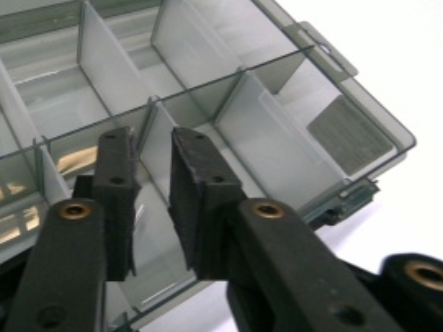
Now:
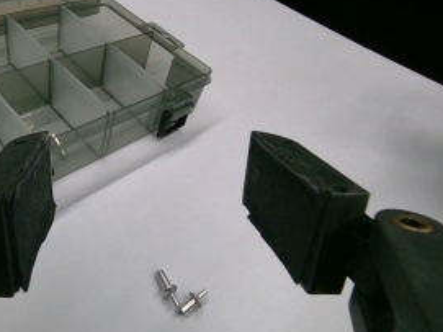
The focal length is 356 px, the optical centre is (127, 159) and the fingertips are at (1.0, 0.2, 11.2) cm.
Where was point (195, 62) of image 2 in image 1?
[384, 119]
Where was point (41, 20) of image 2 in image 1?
[136, 4]
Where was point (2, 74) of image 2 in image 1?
[71, 131]
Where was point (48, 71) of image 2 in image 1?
[144, 115]
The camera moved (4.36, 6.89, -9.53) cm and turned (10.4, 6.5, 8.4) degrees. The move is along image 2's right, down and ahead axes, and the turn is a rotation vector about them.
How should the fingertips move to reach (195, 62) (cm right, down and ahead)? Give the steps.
Match in image 1: (384, 119)
Lens distortion: small
Corrected for the turn = (384, 119) rotated by (-10.4, -6.5, -8.4) degrees = (321, 153)
Shift in x = 321 − 195 = 126 px
Pixels from centre = 321 − 127 = 194 px
Depth = (focal length × move right − pixels from centre × move ahead) / shift = (356 × 4.36 − 194 × (-9.53)) / 126 = (1552.16 − (-1848.82)) / 126 = 3400.98 / 126 = 27.0 cm
Right of the camera = (x − centre x) × depth / focal length = (195 − 127) × 27.0 / 356 = 5.2 cm
Down from the camera = (y − centre y) × depth / focal length = (62 − 159) × 27.0 / 356 = -7.4 cm
From the fingertips = (right, down, depth) − fingertips = (5.2, -7.4, 27.0) − (1.0, 0.2, 11.2) = (4.2, -7.6, 15.8) cm
Between the fingers? no
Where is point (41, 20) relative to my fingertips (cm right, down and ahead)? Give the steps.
Match in image 1: (136, 4)
Lens distortion: small
Corrected for the turn = (136, 4) rotated by (-10.4, -6.5, -8.4) degrees = (79, 78)
Shift in y = 78 − 20 = 58 px
Pixels from centre = 78 − 159 = -81 px
Depth = (focal length × move down − pixels from centre × move ahead) / shift = (356 × 6.89 − (-81) × (-9.53)) / 58 = (2452.84 − 771.93) / 58 = 1680.91 / 58 = 29.0 cm
Right of the camera = (x − centre x) × depth / focal length = (41 − 127) × 29.0 / 356 = -7.0 cm
Down from the camera = (y − centre y) × depth / focal length = (20 − 159) × 29.0 / 356 = -11.3 cm
From the fingertips = (right, down, depth) − fingertips = (-7.0, -11.3, 29.0) − (1.0, 0.2, 11.2) = (-8.0, -11.5, 17.8) cm
Between the fingers? no
